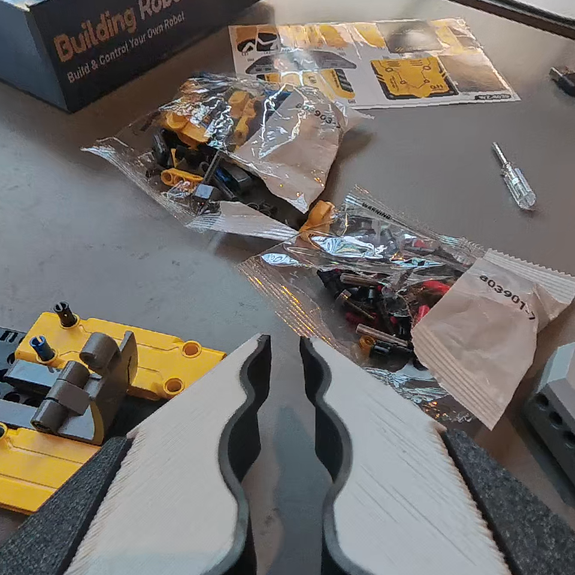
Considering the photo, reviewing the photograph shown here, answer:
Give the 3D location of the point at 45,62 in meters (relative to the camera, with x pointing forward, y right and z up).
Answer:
(0.323, -0.143, 0.124)

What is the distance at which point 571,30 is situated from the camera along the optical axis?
44.5 cm

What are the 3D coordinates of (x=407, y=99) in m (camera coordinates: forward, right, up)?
(0.364, 0.082, 0.119)

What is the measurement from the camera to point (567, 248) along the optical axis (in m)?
0.263

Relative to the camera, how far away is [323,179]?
10.71 inches

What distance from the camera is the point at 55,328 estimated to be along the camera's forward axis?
180mm

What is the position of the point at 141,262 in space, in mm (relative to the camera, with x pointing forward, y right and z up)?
(251, -73, 8)

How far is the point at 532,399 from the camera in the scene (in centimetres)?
17.7

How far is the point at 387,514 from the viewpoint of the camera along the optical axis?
7.2 centimetres

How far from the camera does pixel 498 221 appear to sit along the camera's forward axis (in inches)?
10.91

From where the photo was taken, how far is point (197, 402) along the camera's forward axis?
0.336 feet

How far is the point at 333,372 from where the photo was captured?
0.377 ft
